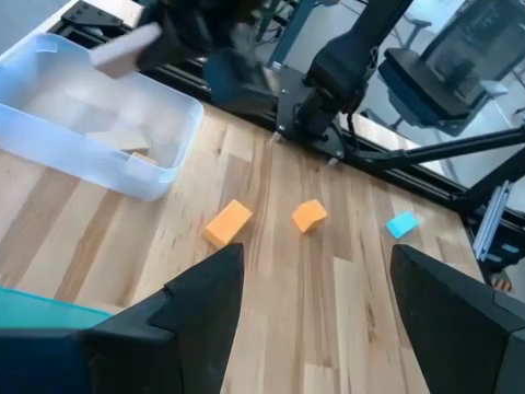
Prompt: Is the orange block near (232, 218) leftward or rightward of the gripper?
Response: Left

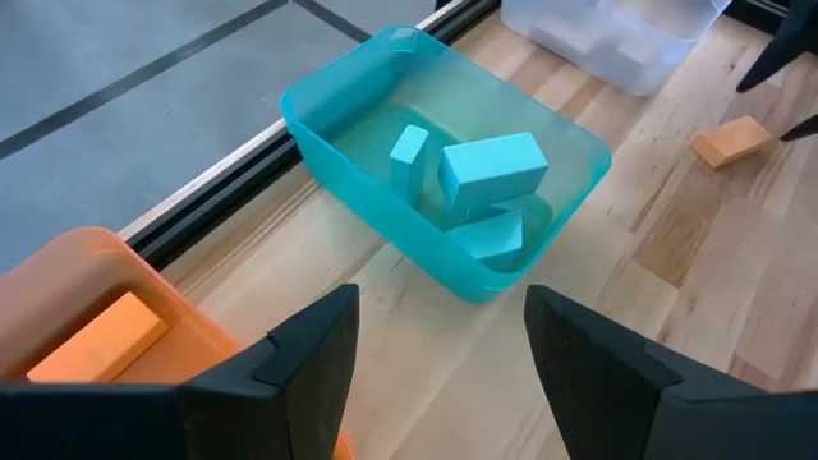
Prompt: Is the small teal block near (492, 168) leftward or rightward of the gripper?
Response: Right

